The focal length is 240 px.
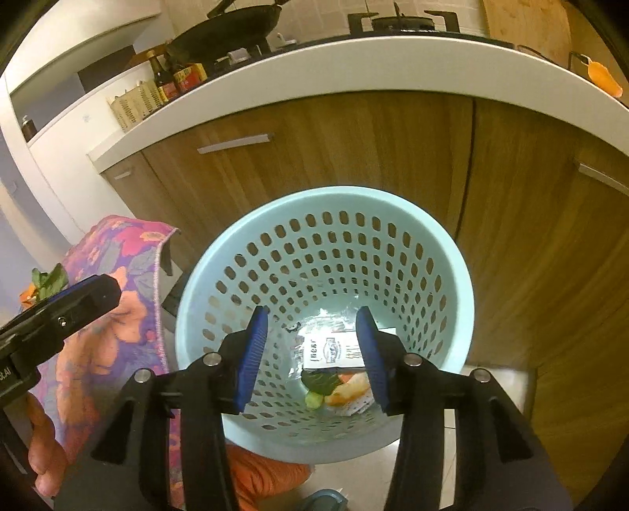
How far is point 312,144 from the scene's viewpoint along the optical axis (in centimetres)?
26.7

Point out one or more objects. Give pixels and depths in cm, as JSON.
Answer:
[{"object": "carton", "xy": [330, 351], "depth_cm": 31.6}]

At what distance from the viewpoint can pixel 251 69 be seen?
0.631 ft

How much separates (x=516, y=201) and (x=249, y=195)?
392 mm

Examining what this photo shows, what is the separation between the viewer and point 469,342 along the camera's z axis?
13.1 centimetres

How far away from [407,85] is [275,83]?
13.0 centimetres

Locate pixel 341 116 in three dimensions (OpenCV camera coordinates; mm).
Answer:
(29, -146, 223)

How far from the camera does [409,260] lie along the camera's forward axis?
0.26 meters

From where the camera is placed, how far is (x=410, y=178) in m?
0.25

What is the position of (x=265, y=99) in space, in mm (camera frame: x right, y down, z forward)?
(-53, -170, 221)

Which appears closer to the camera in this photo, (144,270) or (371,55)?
(371,55)

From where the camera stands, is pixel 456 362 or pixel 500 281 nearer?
pixel 456 362

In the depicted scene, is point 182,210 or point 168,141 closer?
point 168,141

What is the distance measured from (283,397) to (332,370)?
0.256 feet

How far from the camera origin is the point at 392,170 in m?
0.25

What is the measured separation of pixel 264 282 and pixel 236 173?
179 millimetres

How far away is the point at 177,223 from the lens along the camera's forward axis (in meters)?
0.61

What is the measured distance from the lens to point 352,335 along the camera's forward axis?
325mm
